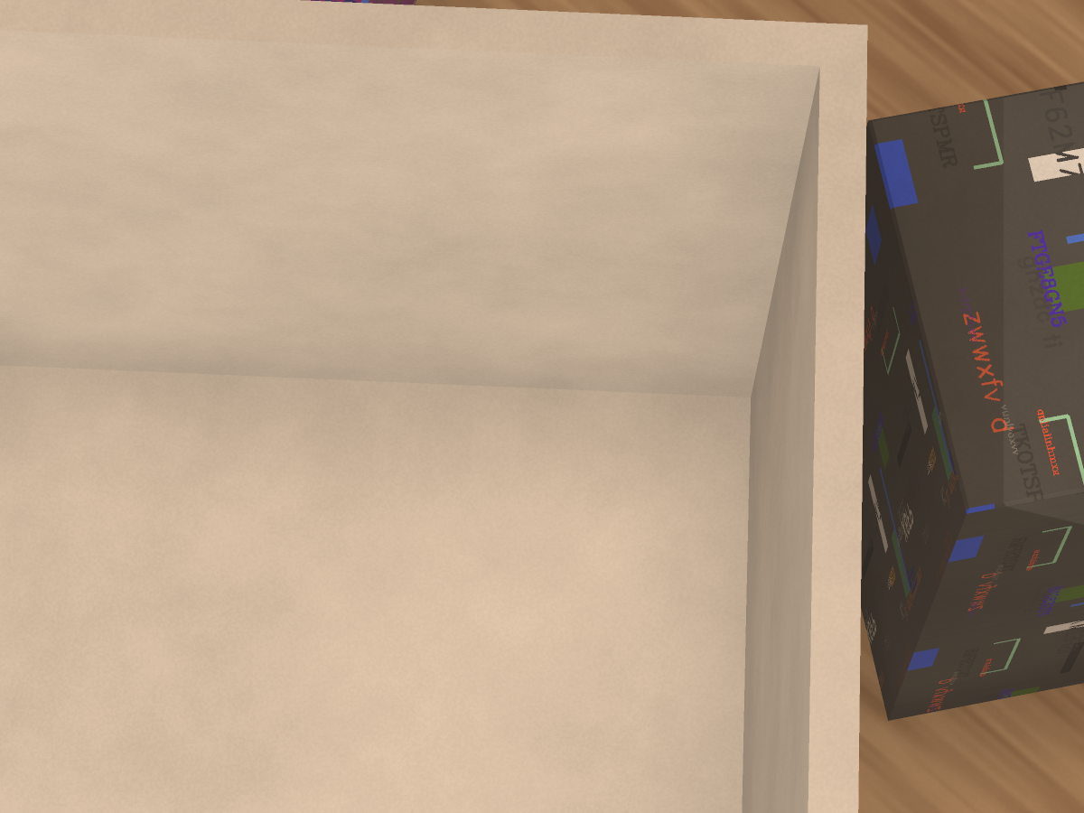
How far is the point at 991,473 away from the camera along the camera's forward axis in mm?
956

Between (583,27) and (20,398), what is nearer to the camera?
(583,27)

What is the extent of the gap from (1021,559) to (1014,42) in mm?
234

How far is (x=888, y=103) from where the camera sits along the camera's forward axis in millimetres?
1178

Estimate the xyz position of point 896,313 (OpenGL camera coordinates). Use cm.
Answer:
(8.3, 2.2, -99.4)

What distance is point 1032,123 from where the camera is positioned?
985mm

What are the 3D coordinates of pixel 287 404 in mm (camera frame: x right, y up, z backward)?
(-69, 1, -1141)

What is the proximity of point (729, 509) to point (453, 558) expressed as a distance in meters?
0.07

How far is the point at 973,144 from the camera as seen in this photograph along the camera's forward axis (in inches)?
38.69

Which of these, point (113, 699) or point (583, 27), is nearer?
point (583, 27)

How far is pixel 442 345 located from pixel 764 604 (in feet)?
0.41

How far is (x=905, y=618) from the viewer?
3.478 ft

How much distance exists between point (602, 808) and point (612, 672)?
37 millimetres

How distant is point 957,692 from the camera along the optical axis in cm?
110.4

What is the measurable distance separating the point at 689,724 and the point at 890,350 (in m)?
0.15

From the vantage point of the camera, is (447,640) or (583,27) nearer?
(583,27)

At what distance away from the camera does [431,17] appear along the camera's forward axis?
0.94 m

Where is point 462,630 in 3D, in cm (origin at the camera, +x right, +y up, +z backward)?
(-2.1, -5.9, -112.0)

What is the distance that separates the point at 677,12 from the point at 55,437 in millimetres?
212

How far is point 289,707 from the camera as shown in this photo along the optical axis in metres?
1.11

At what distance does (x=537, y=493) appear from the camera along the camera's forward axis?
1.13 metres
